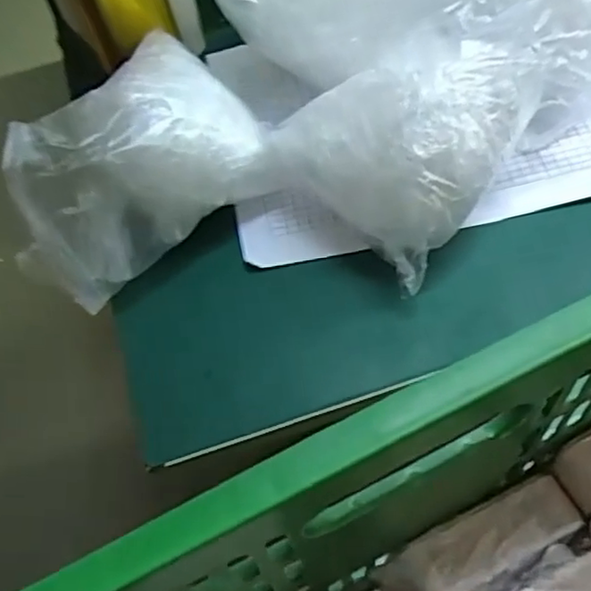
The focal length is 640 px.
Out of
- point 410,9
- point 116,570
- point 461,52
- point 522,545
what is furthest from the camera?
point 522,545

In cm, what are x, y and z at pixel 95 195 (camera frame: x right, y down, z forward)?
(-11.3, -5.7, 35.9)

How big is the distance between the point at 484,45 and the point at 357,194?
0.101 m

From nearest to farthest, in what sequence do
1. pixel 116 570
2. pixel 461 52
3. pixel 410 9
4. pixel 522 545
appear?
pixel 116 570 < pixel 461 52 < pixel 410 9 < pixel 522 545

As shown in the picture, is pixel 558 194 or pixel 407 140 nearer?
pixel 407 140

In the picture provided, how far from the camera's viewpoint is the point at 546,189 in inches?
16.31

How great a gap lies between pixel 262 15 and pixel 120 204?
14.7 cm

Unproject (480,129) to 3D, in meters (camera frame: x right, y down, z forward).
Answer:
(0.097, -0.087, 0.337)

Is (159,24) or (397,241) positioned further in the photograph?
(159,24)

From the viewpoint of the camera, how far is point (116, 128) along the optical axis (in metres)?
0.337

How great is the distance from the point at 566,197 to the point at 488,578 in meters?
0.253

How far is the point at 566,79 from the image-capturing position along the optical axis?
37.2 cm

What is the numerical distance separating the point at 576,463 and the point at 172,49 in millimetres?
393

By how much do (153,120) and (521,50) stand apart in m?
0.202

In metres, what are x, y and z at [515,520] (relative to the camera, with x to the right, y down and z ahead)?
(0.149, 0.152, 0.440)

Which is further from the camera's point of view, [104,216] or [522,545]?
[522,545]

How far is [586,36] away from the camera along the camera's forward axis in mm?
355

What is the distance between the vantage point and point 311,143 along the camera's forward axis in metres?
0.373

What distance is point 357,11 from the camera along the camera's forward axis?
1.306 feet

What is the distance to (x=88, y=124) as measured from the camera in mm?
337

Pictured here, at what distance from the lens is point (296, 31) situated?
1.331ft

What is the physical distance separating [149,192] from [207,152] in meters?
0.040

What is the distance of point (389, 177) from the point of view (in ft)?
1.137
